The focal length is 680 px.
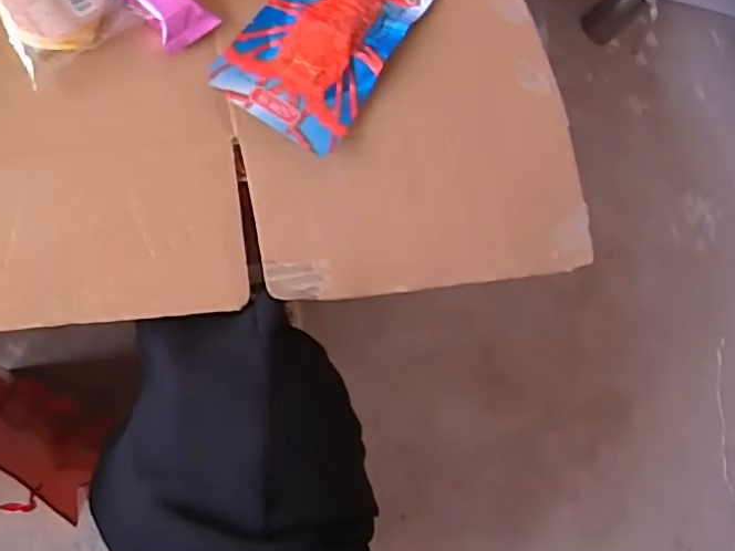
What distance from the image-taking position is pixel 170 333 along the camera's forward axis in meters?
0.433

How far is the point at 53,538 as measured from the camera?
0.745m

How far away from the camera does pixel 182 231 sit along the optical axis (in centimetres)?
43.4

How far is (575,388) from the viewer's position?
3.429ft

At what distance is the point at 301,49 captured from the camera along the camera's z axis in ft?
1.544

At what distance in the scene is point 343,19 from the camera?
484mm

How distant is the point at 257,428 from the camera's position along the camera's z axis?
373 mm

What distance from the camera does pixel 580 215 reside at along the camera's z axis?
1.759 feet
